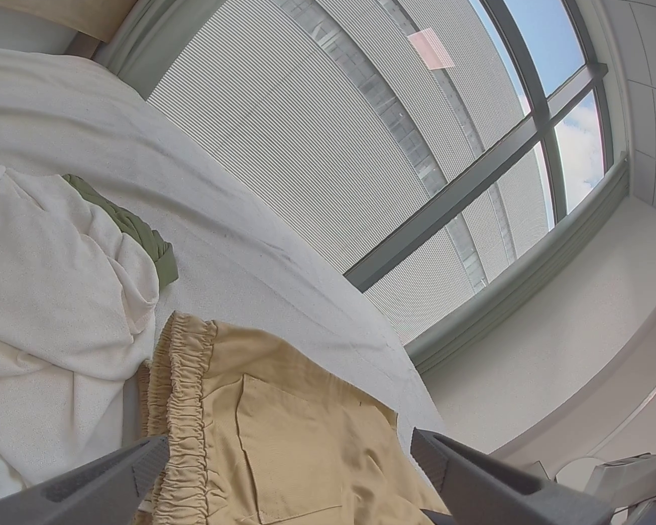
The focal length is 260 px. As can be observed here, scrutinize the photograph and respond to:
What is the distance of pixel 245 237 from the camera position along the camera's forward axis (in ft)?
1.722

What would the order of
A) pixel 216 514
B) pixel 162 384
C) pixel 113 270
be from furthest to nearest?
1. pixel 113 270
2. pixel 162 384
3. pixel 216 514

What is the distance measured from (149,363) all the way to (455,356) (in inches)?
84.73

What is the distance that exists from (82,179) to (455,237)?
1654 millimetres

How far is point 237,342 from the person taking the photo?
0.183m

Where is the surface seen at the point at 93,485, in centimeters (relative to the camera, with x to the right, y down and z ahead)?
(-5.3, 5.0, 3.0)

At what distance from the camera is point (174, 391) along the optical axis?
0.395 feet

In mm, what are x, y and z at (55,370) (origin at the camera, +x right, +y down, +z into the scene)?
(-137, 50, 79)

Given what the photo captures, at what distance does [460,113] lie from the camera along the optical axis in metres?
1.265

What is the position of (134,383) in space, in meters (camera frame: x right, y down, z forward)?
(-0.139, 0.085, 0.142)

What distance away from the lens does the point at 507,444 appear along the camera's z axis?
1.358m

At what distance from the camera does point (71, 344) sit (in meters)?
0.092

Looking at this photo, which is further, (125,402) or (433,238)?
(433,238)

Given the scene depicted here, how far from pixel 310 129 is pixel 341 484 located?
3.963 ft

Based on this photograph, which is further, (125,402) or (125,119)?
(125,119)

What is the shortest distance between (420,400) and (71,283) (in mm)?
1037

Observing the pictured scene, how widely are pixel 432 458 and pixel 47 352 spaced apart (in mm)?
179

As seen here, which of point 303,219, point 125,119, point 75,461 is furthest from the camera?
point 303,219

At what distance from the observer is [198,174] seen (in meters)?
0.591

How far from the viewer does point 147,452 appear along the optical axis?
56 millimetres

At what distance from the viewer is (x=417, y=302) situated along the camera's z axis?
167.9 cm

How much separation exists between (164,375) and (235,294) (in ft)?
0.750

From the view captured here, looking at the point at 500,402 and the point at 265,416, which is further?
the point at 500,402
